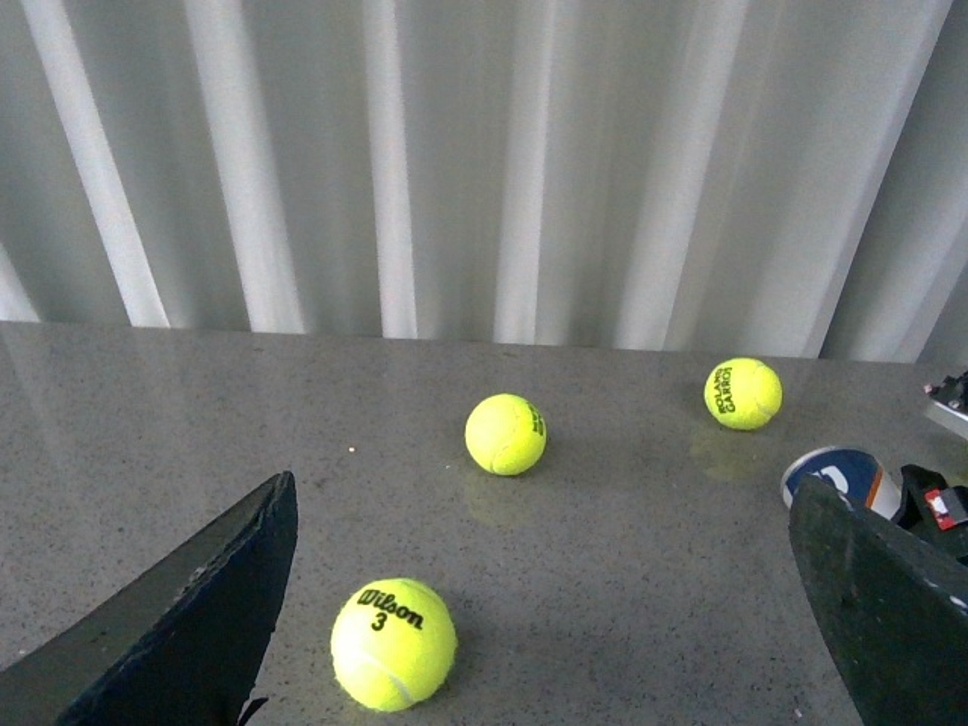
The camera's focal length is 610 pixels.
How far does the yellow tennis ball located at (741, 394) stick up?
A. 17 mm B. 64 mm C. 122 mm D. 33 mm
B
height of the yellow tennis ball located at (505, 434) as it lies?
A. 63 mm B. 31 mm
A
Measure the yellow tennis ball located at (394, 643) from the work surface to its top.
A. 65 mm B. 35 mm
A
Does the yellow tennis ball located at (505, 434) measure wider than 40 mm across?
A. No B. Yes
B
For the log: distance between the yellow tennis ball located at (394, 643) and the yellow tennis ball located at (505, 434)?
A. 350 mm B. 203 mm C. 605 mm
B
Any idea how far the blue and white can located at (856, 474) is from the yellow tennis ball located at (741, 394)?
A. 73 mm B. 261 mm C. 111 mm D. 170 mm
D
